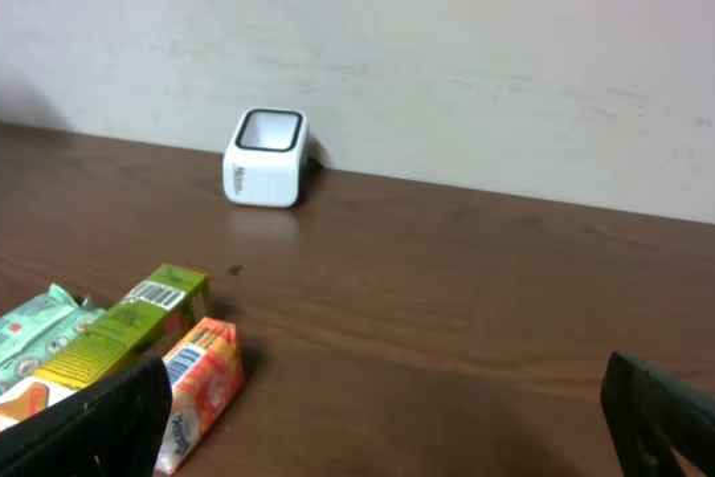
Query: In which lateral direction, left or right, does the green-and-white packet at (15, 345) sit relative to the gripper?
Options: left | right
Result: left
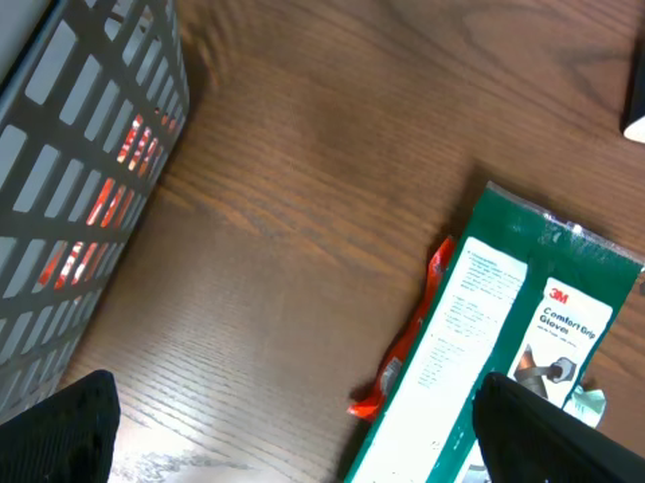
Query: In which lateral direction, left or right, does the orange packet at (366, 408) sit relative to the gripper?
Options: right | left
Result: right
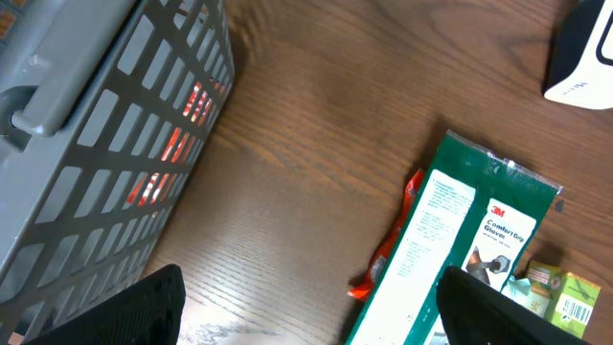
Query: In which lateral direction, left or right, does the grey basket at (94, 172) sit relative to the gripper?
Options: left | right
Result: left
